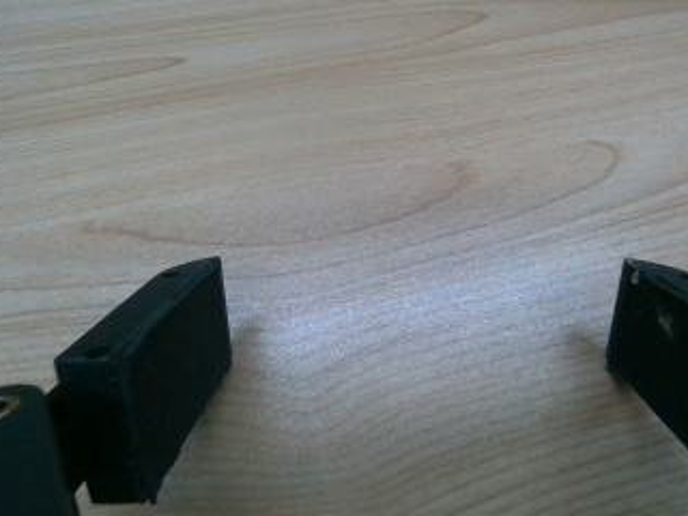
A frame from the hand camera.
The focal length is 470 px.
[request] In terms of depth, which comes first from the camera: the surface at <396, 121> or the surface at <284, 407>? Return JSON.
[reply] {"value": "surface at <284, 407>"}
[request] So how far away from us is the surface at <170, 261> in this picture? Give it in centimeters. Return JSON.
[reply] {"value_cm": 11.4}
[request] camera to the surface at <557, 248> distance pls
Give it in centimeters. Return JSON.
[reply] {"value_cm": 11.0}
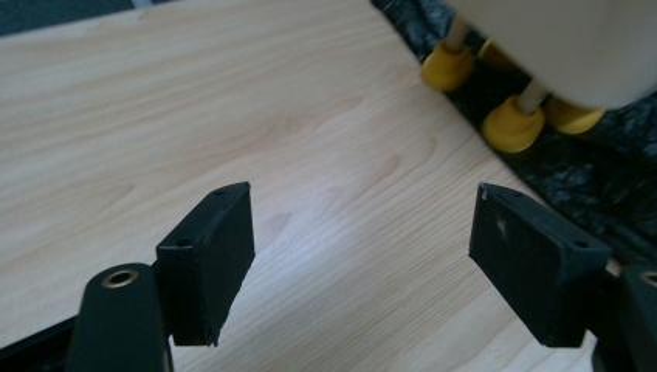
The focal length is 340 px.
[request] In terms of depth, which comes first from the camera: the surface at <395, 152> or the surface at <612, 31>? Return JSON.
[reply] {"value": "surface at <612, 31>"}
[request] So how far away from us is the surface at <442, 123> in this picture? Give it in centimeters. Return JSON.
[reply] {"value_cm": 24.4}
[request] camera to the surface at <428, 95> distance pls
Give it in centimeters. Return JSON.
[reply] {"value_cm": 25.8}
